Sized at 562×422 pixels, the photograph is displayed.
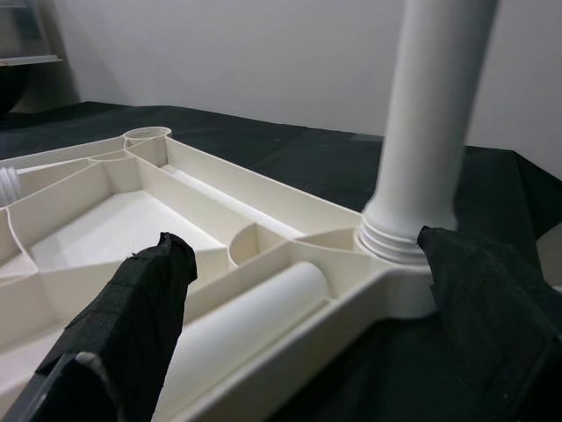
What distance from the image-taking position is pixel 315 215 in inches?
10.63

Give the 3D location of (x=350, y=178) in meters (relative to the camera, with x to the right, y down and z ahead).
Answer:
(0.067, -0.036, 0.387)

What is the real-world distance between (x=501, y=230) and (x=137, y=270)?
0.979 feet

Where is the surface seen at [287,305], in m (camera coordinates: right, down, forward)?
(0.000, 0.046, 0.176)

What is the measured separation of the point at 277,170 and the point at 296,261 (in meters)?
0.21

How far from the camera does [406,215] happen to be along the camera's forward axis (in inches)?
7.28

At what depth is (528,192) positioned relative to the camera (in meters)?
0.48

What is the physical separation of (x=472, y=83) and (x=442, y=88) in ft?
0.05

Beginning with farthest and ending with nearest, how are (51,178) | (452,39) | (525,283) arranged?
(51,178) > (452,39) > (525,283)

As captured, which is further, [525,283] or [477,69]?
[477,69]

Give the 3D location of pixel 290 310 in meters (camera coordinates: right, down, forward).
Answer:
(0.001, 0.048, 0.174)

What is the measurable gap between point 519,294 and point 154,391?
0.07 m

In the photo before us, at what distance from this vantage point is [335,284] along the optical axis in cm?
20.2

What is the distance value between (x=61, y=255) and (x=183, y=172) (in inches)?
6.32

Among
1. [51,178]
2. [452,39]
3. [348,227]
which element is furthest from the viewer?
[51,178]

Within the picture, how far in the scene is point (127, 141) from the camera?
394 millimetres

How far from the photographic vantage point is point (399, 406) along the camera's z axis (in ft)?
0.51

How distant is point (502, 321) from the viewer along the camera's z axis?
0.222ft

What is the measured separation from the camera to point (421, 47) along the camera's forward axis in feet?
0.50

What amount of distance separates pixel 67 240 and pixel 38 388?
0.26 metres

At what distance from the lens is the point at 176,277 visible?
9.1 cm

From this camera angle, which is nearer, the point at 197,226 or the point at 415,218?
the point at 415,218
